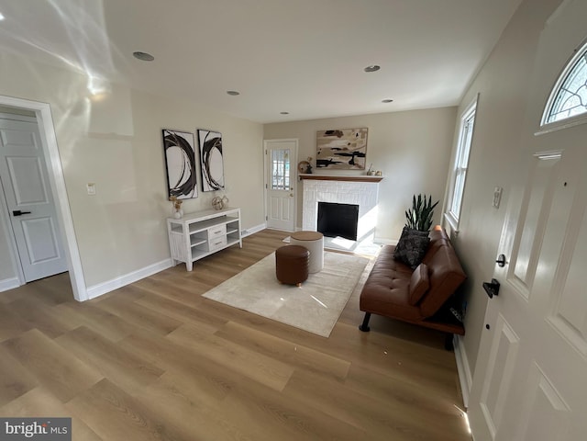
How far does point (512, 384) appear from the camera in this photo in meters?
0.96

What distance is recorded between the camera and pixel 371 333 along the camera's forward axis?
221 cm

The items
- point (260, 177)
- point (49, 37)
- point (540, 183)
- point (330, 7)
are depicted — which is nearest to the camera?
point (540, 183)

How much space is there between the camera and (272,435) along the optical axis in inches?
53.9

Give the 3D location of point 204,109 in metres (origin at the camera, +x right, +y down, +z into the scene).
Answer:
(-1.48, -1.84, 3.91)

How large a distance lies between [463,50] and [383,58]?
0.65 metres

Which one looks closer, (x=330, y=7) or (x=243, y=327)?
(x=330, y=7)

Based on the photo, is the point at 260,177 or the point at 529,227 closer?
the point at 529,227

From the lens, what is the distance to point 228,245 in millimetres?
4195

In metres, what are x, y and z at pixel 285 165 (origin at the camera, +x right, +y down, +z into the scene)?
(-0.18, -1.25, 5.36)

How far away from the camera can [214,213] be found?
155 inches

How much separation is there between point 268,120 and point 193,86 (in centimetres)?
231

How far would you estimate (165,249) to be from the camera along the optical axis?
3.59m

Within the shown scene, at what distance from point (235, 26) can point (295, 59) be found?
672 mm

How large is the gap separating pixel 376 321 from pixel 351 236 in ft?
8.50

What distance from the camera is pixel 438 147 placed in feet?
13.2

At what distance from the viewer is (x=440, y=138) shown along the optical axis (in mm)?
3979

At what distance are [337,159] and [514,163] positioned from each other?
3.66 meters

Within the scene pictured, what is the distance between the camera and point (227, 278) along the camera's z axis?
128 inches

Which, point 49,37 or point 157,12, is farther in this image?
point 49,37

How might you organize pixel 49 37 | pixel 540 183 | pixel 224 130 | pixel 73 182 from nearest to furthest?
1. pixel 540 183
2. pixel 49 37
3. pixel 73 182
4. pixel 224 130

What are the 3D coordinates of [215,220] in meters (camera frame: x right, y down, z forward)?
(-1.36, 0.01, 4.12)

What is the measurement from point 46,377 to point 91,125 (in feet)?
7.98
